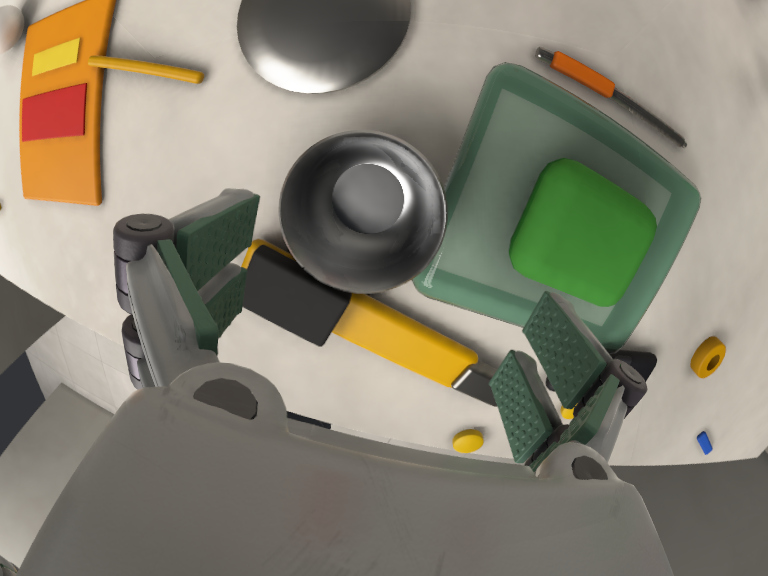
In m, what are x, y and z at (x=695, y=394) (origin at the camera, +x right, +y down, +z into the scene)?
(0.463, 0.158, 0.337)

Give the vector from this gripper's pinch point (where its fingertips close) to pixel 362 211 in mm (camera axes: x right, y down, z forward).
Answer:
(-18, -60, 111)

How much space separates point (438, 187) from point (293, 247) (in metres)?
0.094

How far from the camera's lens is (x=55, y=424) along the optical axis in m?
1.356

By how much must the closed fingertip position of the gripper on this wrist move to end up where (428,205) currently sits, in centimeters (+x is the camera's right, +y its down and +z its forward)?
(2.7, -5.9, 8.8)

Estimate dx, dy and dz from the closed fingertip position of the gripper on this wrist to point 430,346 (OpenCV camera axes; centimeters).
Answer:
(3.7, 4.4, 15.2)

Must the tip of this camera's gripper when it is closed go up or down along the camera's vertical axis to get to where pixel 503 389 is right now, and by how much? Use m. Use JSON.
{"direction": "down", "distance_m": 0.037}

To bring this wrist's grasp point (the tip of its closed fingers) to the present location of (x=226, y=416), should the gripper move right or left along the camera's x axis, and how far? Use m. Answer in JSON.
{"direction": "left", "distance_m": 0.020}

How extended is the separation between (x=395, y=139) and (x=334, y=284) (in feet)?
0.315

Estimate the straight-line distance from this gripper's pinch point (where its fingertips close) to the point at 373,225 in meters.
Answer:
0.127

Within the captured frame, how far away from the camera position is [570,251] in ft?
0.652

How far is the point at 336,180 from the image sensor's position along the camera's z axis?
0.230m

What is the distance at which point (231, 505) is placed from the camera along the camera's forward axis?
2.5 centimetres

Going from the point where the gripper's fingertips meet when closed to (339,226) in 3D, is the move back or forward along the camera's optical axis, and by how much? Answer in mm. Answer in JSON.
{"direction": "forward", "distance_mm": 114}

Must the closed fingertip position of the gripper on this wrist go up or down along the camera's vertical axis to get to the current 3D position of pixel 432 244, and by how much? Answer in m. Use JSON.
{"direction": "up", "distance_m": 0.031}

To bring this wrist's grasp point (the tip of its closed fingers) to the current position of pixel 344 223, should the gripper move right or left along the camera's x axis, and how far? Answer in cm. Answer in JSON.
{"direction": "left", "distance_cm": 3.1}

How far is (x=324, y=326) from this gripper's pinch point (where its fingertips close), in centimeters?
13.6

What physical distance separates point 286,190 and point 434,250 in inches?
3.72

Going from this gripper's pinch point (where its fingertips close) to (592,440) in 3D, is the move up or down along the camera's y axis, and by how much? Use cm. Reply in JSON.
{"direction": "down", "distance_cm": 2.7}

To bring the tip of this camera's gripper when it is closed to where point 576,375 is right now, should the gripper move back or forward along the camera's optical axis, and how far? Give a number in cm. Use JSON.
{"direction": "back", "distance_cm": 3.7}
